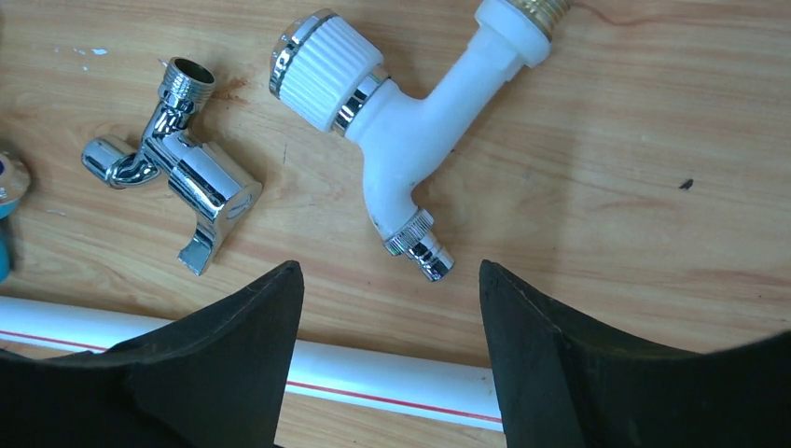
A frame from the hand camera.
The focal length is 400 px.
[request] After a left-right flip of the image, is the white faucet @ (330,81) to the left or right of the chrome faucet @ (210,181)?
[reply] left
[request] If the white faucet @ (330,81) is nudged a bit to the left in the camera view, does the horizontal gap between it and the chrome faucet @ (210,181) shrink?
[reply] yes
